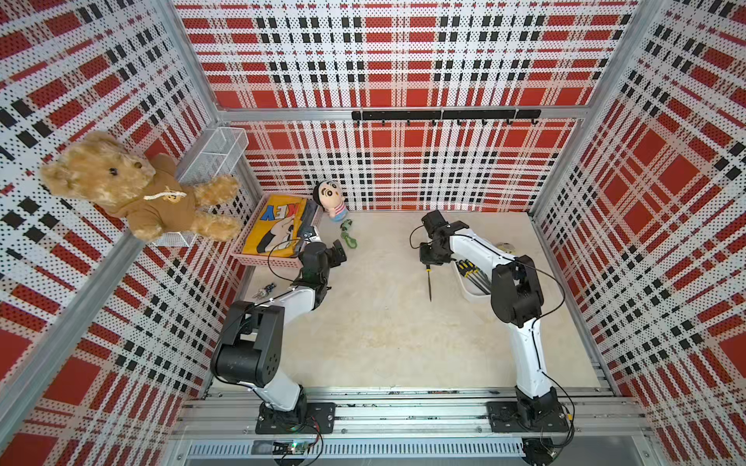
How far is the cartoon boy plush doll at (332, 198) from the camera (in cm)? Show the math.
Edges: (317, 182), (348, 213)
Actual size ~ 17.6 cm
Size in the image = sqrt((348 - 317)**2 + (213 - 182)**2) = 44 px
Focal length ~ 280 px
Depth = focal length * actual size / size in the image = 280 * 17.6 / 44 = 112.0 cm
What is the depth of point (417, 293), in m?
1.00
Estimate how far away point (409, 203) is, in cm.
127.5
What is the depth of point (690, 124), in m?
0.63
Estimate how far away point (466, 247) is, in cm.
70.4
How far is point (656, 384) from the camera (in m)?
0.72
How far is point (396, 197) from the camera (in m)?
1.25
